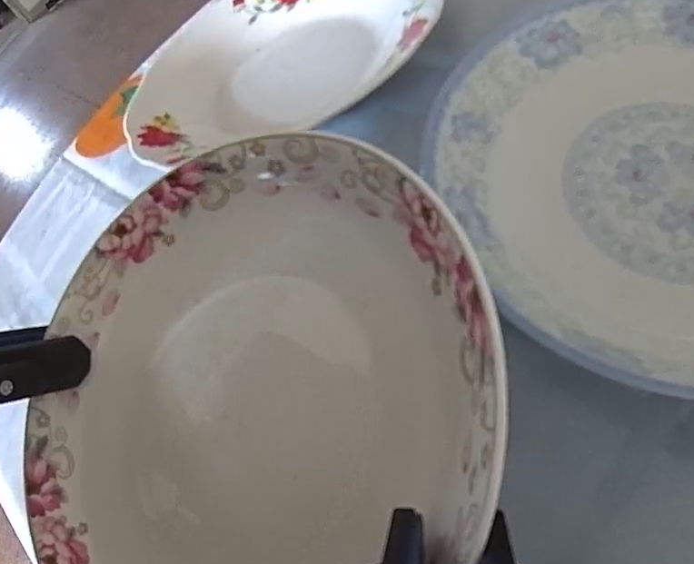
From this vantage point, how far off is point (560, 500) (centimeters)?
13.9 cm.
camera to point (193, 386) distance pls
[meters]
Close to 0.179 m.
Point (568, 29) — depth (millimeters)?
Estimated at 200 mm.
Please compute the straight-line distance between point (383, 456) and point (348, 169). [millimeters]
I get 81 mm.
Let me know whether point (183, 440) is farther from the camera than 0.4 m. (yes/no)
No
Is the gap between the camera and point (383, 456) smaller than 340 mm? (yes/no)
Yes
